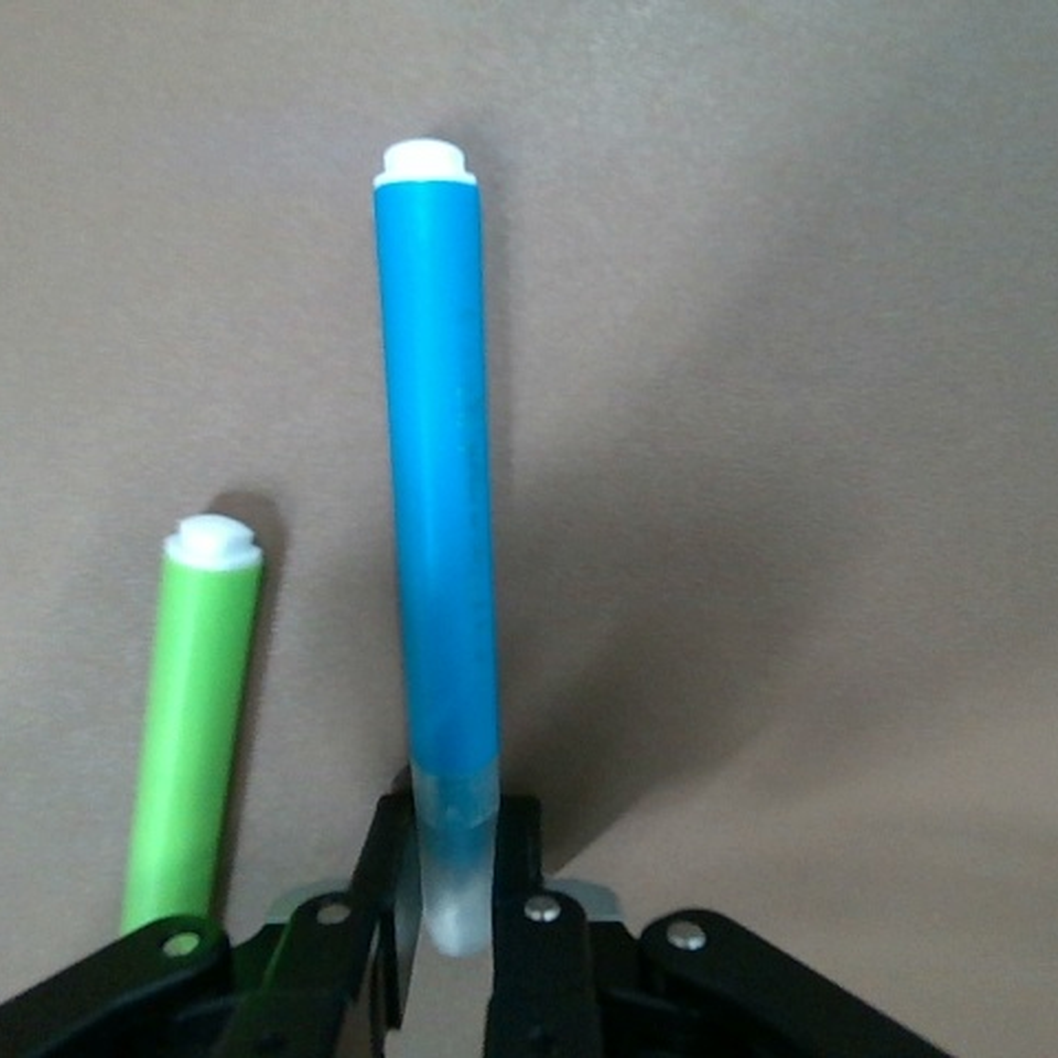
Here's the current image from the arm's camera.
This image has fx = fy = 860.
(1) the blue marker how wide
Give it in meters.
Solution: 0.014 m
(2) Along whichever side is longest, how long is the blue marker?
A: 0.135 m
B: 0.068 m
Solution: A
